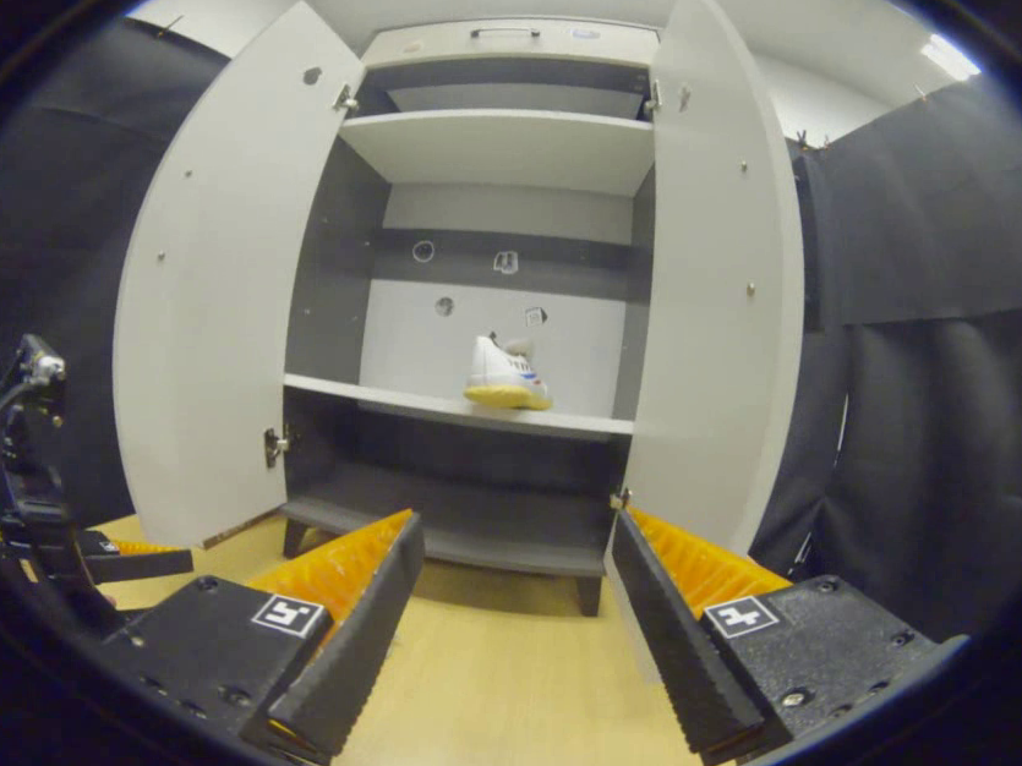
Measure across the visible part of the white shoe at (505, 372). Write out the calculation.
Physical size ≈ 8.4 cm
Edges: (472, 365), (542, 380)
Size in the image = √((542 - 472)² + (380 - 365)²) = 72 px
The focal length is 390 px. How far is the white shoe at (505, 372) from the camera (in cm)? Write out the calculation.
Depth = focal length × physical size / size in the image = 390 × 8.4 / 72 = 45.5 cm
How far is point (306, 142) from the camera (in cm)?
39.6
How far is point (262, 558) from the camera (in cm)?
45.8
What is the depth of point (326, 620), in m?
0.065
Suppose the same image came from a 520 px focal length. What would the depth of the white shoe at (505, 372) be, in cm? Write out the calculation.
Depth = focal length × physical size / size in the image = 520 × 8.4 / 72 = 60.7 cm
